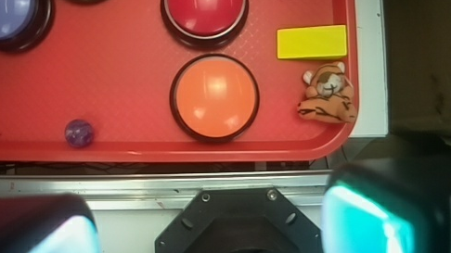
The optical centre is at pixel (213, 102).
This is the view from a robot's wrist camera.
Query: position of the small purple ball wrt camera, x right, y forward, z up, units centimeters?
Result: (-12.3, 28.1, -2.8)
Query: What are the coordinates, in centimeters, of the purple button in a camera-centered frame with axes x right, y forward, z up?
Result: (-19.9, 27.4, 9.2)
